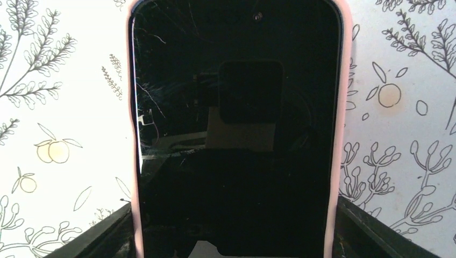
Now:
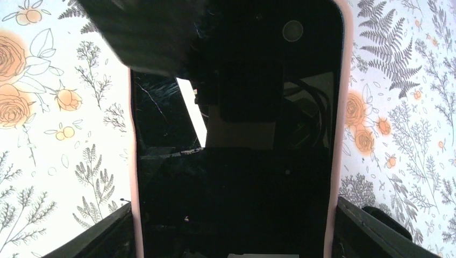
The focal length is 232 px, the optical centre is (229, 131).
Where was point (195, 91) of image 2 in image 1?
moved
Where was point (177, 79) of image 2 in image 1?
moved
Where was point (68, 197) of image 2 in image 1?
[95, 32]
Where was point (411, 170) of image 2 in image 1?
out of view
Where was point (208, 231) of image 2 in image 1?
moved
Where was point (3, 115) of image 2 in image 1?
out of view
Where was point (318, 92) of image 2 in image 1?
moved
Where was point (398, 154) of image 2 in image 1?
out of view
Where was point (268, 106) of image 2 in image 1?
moved
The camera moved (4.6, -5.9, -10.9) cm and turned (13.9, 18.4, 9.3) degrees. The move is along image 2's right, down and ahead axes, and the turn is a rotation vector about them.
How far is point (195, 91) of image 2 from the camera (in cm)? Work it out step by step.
In image 1: it moved, so can't triangulate
Depth ≈ 7.6 cm
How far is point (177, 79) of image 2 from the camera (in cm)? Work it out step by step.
In image 1: it moved, so can't triangulate
Depth ≈ 7.5 cm
